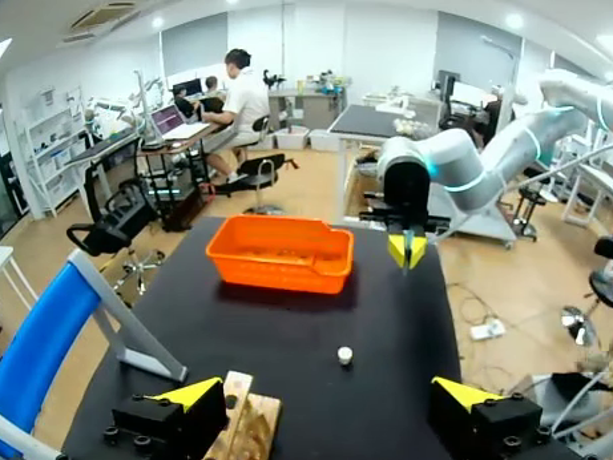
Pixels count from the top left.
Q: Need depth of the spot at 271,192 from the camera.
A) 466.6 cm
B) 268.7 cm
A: B) 268.7 cm
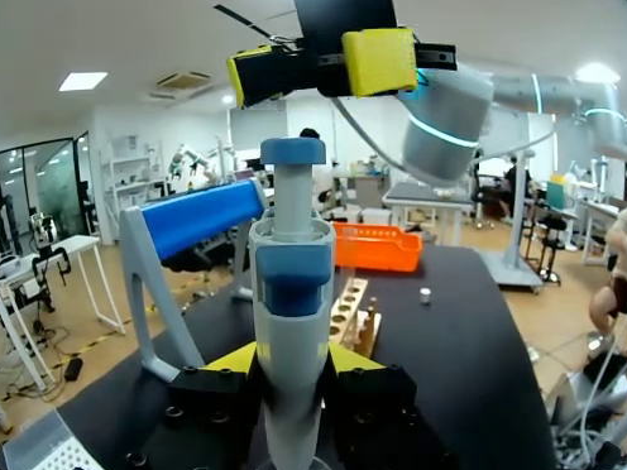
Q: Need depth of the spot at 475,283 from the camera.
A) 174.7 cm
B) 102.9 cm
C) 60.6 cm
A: C) 60.6 cm
